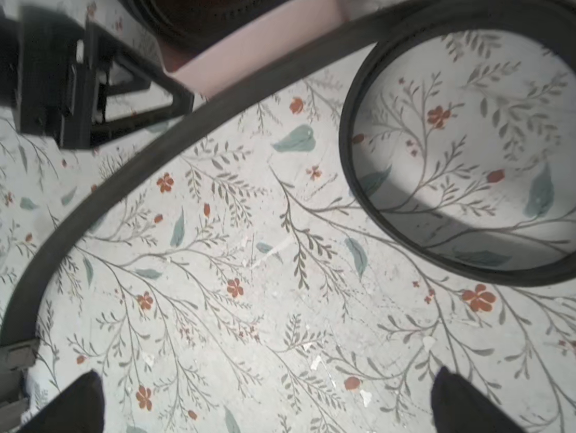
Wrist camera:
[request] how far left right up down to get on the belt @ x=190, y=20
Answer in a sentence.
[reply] Slide 5.9cm left and 8.1cm up.
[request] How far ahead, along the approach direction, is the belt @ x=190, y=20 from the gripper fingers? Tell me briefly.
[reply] About 19.8cm.
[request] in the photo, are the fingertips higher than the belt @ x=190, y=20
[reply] No.
